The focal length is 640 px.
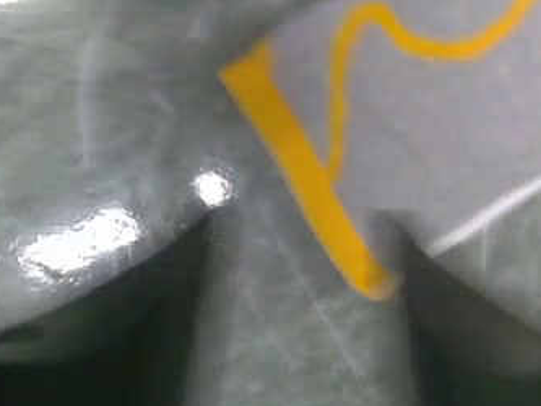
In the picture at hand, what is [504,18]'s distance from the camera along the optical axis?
247 mm

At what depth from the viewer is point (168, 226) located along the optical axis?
253 millimetres

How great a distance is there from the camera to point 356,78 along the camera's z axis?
24.0 centimetres

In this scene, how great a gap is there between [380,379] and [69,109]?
179mm

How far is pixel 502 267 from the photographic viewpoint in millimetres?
292

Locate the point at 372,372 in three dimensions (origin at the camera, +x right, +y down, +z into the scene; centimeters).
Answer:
(4.7, 7.7, 29.4)

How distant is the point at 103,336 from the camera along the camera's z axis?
77mm

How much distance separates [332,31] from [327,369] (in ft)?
0.488

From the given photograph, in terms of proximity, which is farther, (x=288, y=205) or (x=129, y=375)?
(x=288, y=205)

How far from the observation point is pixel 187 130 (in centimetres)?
24.3

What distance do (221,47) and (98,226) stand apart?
3.22 inches

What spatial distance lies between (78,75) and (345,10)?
10.0cm

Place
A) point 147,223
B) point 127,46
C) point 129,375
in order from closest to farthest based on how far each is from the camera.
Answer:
point 129,375, point 127,46, point 147,223

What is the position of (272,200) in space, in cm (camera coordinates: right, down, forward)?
(0.1, -0.1, 25.9)

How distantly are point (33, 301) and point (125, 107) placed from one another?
0.082 metres

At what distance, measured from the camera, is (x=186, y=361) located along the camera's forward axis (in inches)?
3.95

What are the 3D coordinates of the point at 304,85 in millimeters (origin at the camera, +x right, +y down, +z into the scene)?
(13, -44, 234)

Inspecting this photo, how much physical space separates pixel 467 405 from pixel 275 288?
8.91 inches

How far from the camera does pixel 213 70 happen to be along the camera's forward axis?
0.237 metres

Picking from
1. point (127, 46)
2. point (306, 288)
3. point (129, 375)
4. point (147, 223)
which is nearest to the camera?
point (129, 375)

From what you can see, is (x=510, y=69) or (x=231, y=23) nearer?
(x=231, y=23)

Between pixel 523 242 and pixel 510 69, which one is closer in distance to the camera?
pixel 510 69

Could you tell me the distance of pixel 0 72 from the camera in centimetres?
22.3
